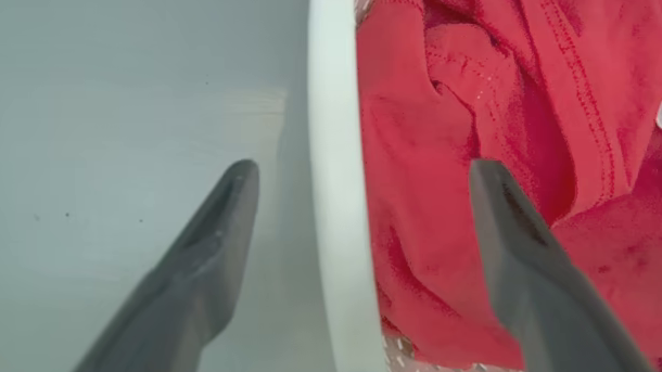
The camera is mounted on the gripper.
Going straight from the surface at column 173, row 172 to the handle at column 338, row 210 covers 0.175 m.
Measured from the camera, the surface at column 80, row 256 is 0.243 m away.
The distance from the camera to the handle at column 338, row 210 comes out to 0.093 m.
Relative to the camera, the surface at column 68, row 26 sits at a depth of 0.248 m.
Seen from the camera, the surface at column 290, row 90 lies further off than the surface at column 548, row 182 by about 0.072 m.
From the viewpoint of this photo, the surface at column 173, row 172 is 0.251 m away.
